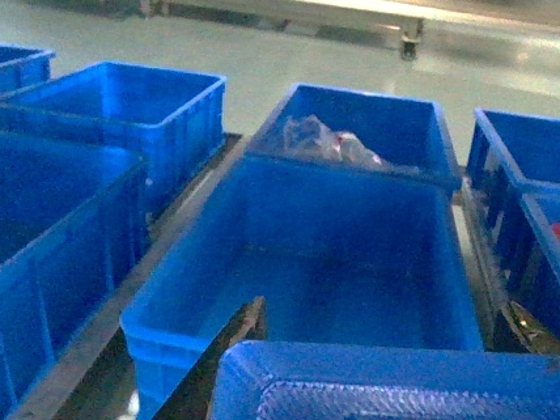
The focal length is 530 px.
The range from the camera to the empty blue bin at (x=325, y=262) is 849 millimetres.
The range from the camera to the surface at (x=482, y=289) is 870 millimetres.
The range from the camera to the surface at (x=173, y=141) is 1011 millimetres.
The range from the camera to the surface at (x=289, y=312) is 745 millimetres.
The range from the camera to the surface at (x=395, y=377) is 62 millimetres.
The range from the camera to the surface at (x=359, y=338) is 702 millimetres.
